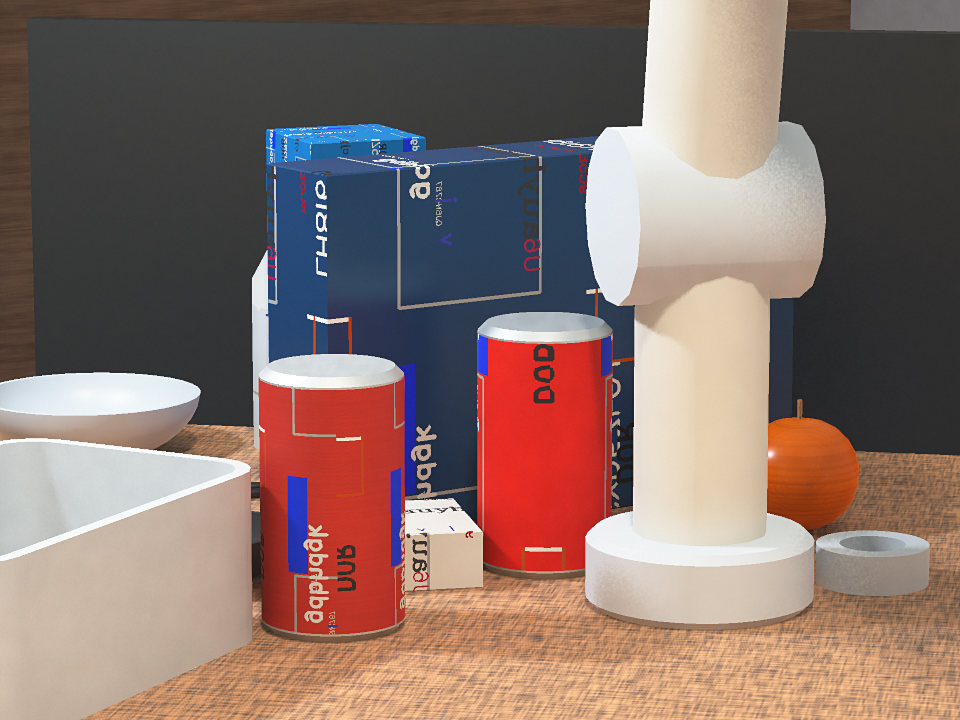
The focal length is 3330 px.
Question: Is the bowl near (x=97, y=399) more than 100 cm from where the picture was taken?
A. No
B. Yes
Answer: B

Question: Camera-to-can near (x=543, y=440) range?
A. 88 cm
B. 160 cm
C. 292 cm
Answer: B

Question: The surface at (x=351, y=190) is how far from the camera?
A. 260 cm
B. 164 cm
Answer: B

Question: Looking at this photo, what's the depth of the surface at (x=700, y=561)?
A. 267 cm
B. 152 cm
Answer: B

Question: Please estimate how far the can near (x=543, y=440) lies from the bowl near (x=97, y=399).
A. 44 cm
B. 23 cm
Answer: A

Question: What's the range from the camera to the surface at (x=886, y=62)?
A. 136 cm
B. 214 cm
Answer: B

